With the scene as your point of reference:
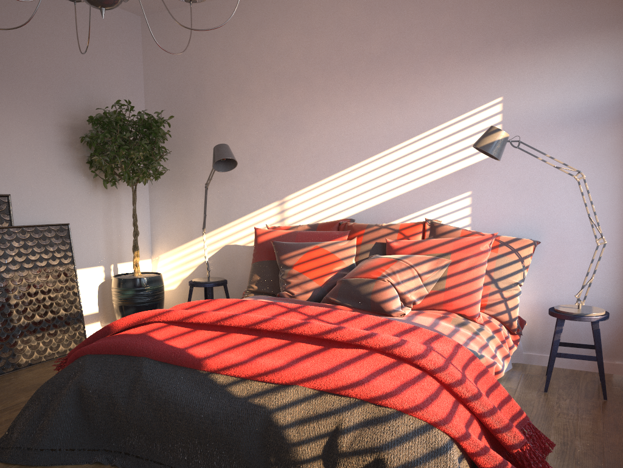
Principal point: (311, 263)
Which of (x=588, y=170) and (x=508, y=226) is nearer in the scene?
(x=588, y=170)

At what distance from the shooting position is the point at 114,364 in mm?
2521

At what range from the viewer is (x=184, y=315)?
2.61m

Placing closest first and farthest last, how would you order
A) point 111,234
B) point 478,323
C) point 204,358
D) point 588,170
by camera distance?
point 204,358, point 478,323, point 588,170, point 111,234

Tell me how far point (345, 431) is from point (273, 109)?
3.26 metres

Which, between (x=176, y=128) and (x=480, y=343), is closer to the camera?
(x=480, y=343)

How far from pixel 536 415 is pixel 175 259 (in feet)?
11.6

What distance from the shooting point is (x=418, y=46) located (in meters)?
3.95

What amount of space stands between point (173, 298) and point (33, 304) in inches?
58.6

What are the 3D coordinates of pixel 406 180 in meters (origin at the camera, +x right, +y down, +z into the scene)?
(0.72, -0.63, 4.10)

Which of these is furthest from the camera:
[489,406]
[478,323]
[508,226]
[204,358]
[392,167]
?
[392,167]

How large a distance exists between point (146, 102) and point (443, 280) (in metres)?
3.47

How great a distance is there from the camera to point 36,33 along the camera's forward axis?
415cm

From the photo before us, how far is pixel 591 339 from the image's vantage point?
143 inches

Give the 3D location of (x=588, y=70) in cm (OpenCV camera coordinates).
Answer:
(178, -125, 348)

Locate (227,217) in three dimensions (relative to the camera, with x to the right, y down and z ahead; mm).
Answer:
(-765, -421, 4888)

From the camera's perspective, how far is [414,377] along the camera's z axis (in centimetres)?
206

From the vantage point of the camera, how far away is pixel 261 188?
4.69 meters

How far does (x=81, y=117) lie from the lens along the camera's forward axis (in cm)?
455

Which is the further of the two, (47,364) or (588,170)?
(47,364)

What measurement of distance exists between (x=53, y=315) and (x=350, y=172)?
2.54 metres

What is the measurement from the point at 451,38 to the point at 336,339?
2.63 m

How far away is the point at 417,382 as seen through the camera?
6.67 feet
